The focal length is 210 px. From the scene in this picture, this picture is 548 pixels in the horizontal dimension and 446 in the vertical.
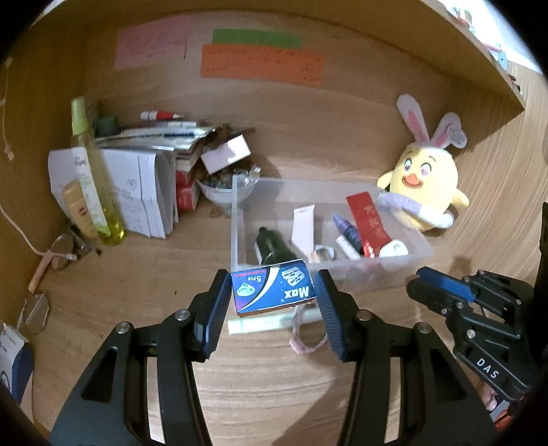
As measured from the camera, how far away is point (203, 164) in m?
0.318

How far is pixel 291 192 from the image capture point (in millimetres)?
318

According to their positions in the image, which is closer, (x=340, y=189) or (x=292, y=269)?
(x=292, y=269)

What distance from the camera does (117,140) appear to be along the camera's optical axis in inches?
8.77

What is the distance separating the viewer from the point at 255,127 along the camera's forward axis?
353 millimetres

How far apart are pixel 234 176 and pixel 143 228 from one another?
15.9 cm

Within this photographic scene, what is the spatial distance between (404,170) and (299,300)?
36.8 centimetres

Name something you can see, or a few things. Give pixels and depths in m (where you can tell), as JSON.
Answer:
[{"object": "yellow-green spray bottle", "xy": [96, 191], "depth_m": 0.199}, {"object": "small blue box", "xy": [272, 288], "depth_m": 0.121}, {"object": "white tube", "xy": [303, 226], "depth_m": 0.299}, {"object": "dark bottle", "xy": [272, 245], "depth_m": 0.242}, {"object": "pink braided ring", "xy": [304, 339]}, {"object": "pale green tube", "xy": [260, 323], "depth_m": 0.198}]

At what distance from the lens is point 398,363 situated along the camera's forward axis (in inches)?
6.80

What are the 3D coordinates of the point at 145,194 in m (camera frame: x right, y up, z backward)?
(-0.163, 0.035, -0.231)

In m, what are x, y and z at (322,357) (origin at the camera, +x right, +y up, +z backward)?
(0.051, -0.143, -0.184)

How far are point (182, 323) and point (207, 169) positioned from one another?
0.905ft

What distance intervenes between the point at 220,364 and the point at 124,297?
0.142 metres

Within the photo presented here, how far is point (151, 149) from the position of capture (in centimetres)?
21.7

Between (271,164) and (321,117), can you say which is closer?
(321,117)

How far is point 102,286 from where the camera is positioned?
199 millimetres

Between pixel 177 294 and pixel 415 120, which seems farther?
pixel 415 120

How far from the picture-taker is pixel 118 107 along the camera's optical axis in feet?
0.899
